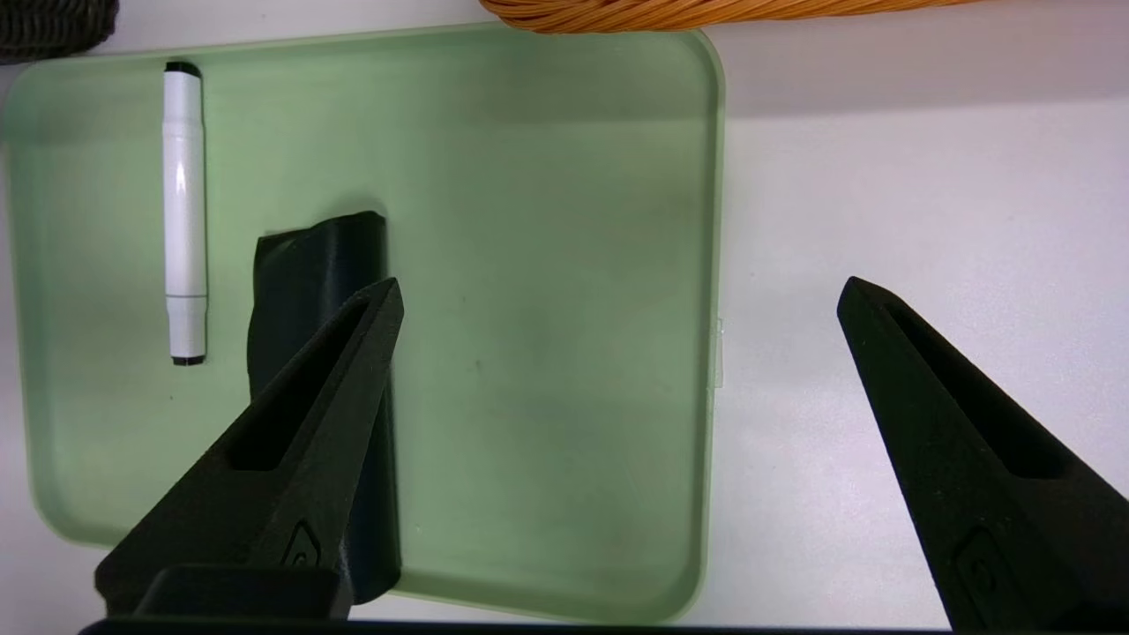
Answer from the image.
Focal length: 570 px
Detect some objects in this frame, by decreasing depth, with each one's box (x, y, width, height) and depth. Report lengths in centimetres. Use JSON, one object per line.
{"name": "white marker", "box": [163, 62, 44, 304], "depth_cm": 28.6}
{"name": "green plastic tray", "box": [3, 26, 719, 596], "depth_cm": 26.0}
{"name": "black rolled pouch", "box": [247, 211, 154, 393], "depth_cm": 24.8}

